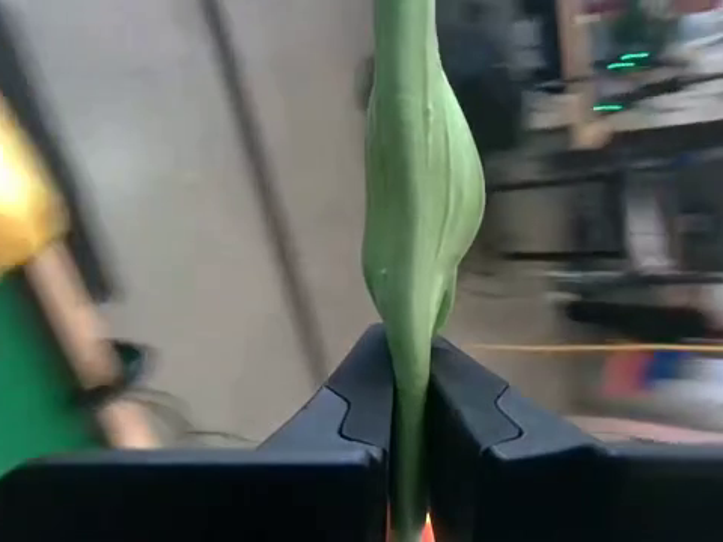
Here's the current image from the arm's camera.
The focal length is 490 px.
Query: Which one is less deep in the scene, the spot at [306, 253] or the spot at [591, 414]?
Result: the spot at [306, 253]
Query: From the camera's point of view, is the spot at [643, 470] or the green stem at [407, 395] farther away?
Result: the green stem at [407, 395]
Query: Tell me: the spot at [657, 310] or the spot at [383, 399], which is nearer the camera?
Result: the spot at [383, 399]
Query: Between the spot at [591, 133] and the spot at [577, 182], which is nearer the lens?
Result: the spot at [591, 133]
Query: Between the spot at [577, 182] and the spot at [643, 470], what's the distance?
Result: 3.17m
